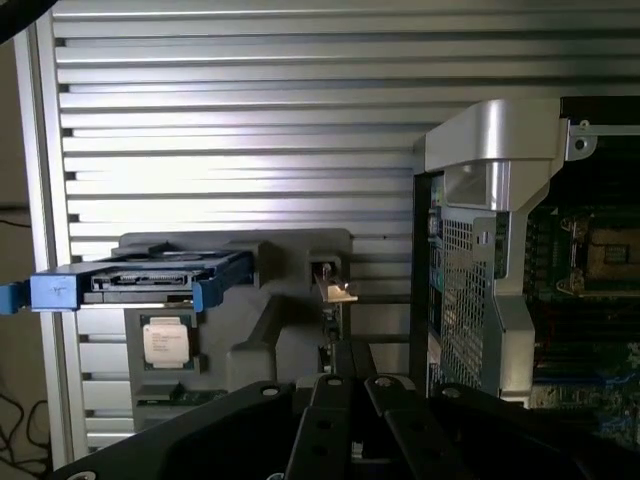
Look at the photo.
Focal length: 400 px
what is the distance from camera to the spot at (343,69) minus the distance to the case at pixel (479,249)
(A) 133mm
(B) 93mm
(A)
what is the distance from camera to the spot at (127,46) minus the distance to the gpu at pixel (332,287)
(A) 51mm
(B) 106mm
(B)
what is the distance from camera to the spot at (94,251) minus the distance to the hard drive at pixel (149,281)
(A) 773mm
(B) 1689mm
(C) 162mm
(D) 354mm
(C)
what is the distance from camera to the spot at (157,196) minus the distance to the spot at (577,146)
(A) 382mm
(B) 82mm
(C) 177mm
(D) 824mm
(C)
What's the range from the camera to the spot at (567,129)?
(A) 192mm
(B) 113mm
(C) 325mm
(D) 67mm
(A)
